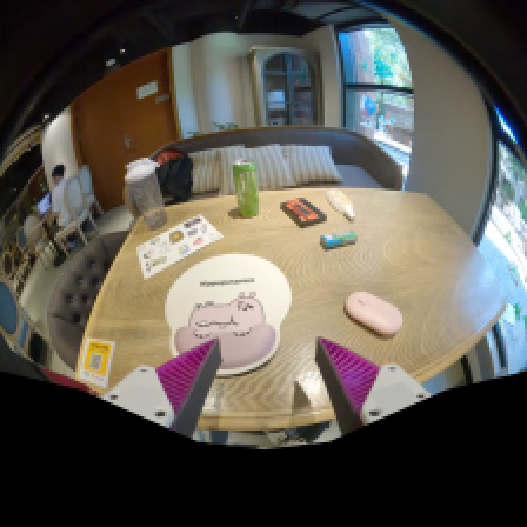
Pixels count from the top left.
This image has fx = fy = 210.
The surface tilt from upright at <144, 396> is 49°.
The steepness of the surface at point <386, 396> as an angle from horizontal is 43°.
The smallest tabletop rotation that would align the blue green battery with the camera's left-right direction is 8°.
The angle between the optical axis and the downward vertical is 46°.
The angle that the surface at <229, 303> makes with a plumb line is 88°.
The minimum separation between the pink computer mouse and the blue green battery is 13.1 cm.
